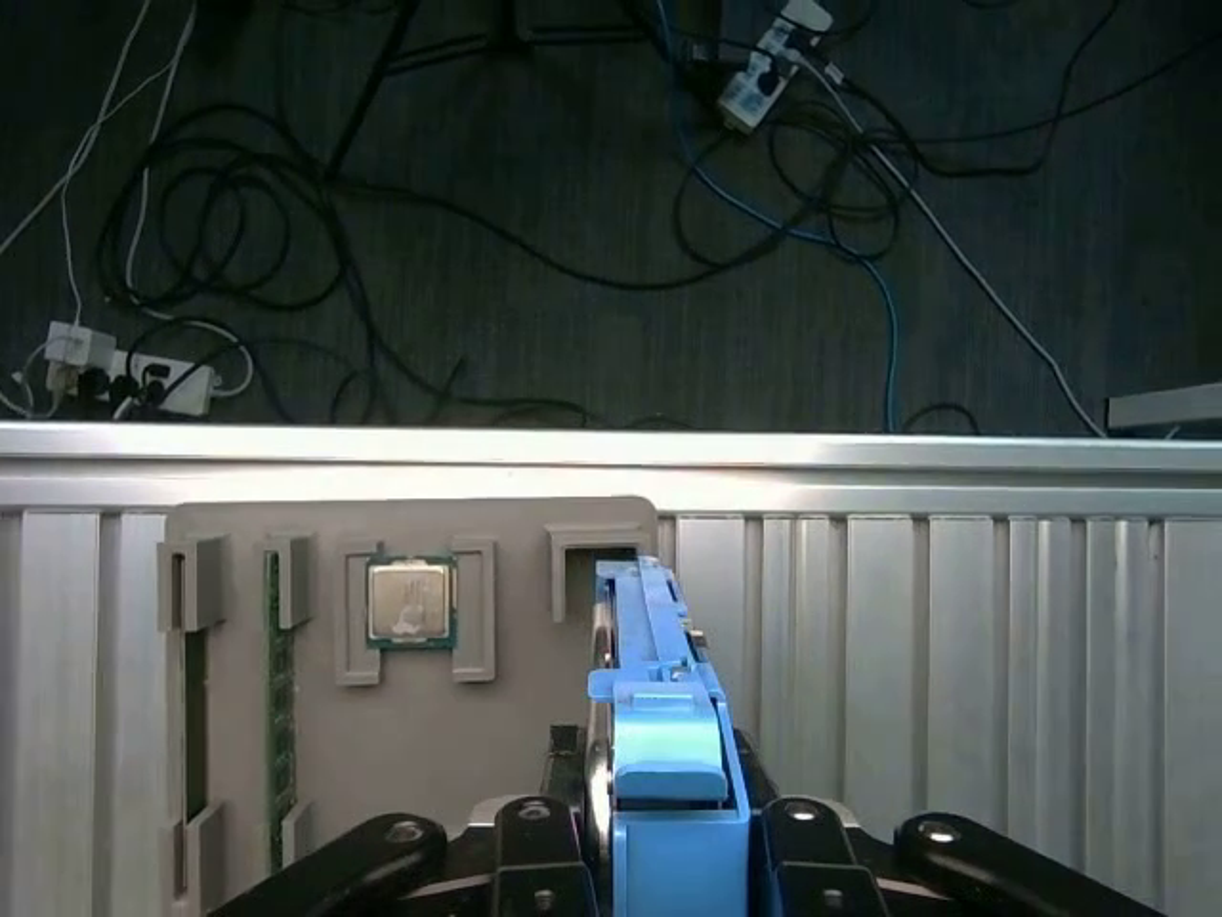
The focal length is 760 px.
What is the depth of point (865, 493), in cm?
34.7
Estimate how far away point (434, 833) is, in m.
0.105
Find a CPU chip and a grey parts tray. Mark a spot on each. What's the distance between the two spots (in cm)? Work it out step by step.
CPU chip: at (409, 593), depth: about 30.9 cm
Grey parts tray: at (312, 726), depth: about 31.5 cm
Difference across the image: about 7.2 cm
Depth difference = 31.5 - 30.9 = 0.6 cm
Total distance = sqrt(difference across the image^2 + depth difference^2) = sqrt(7.2^2 + 0.6^2) = 7.2 cm
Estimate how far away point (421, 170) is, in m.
1.147
